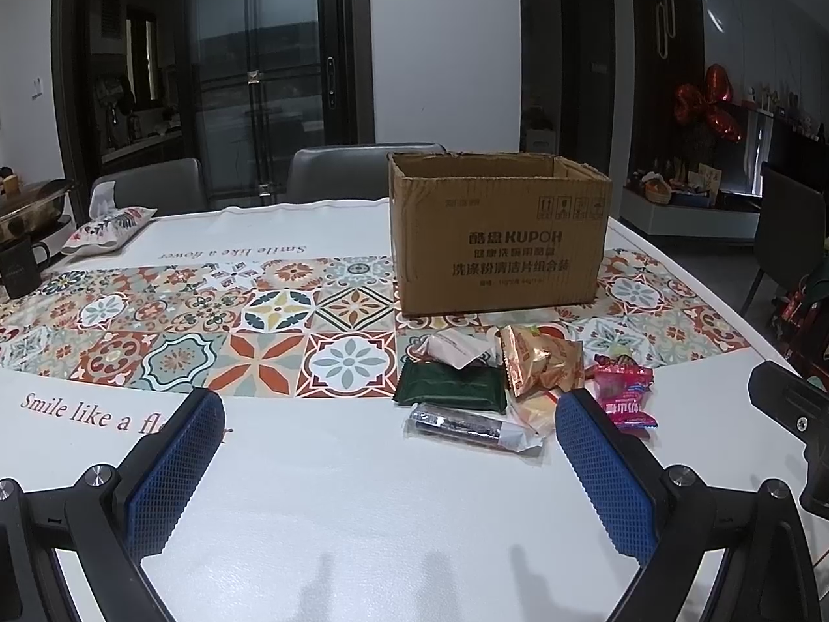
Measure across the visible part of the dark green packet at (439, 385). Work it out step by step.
Physical size ~ 9.1 cm
Edge pixels: (398, 382), (505, 390)
Size in the image = sqrt((505 - 398)**2 + (390 - 382)**2) = 107 px
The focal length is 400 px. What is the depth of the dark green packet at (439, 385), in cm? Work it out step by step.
Depth = focal length * physical size / size in the image = 400 * 9.1 / 107 = 34.0 cm
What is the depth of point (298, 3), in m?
1.35
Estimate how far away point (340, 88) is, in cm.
150.9
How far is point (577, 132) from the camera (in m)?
3.17
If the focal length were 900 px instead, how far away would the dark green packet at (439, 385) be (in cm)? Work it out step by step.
Depth = focal length * physical size / size in the image = 900 * 9.1 / 107 = 76.5 cm
